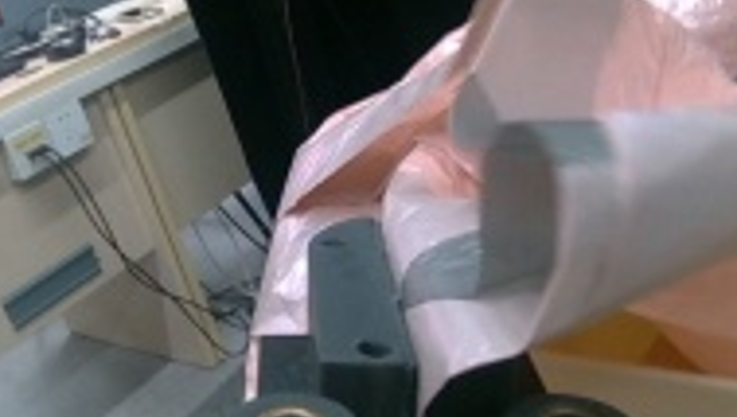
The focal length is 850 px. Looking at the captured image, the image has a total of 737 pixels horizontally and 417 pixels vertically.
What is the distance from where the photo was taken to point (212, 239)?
2.367 metres

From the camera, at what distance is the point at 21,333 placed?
148.3cm

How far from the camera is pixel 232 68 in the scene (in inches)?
59.51

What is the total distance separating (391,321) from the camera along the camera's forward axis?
88 millimetres

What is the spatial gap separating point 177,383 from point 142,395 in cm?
8.1

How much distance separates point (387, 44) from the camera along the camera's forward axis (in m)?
1.575

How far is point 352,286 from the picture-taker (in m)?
0.095

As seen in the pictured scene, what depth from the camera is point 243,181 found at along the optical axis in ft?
6.223

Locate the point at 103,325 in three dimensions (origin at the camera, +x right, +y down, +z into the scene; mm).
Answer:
(-660, 291, 2042)

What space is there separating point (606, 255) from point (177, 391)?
180.8cm

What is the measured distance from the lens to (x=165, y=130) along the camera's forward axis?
5.596ft

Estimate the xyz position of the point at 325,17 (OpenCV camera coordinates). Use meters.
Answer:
(-0.081, -0.344, 1.540)

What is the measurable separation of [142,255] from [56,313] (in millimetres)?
223

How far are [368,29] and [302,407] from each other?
1.530 m

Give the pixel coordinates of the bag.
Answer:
(641, 185)
